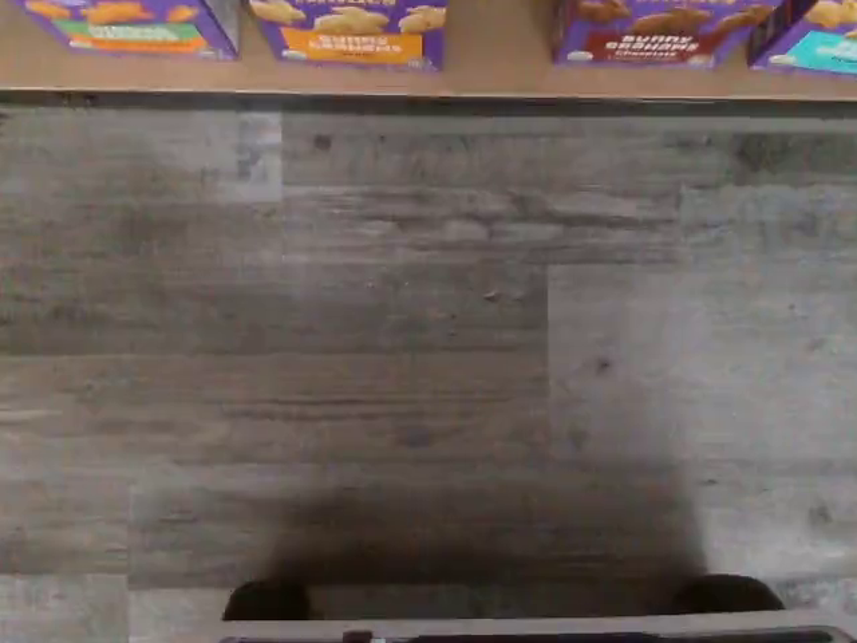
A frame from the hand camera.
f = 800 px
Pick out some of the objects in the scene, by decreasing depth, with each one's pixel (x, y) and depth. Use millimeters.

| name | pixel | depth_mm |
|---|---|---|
| purple snack box | [802, 35] | 625 |
| purple snack box | [696, 34] | 614 |
| purple snack box | [405, 34] | 605 |

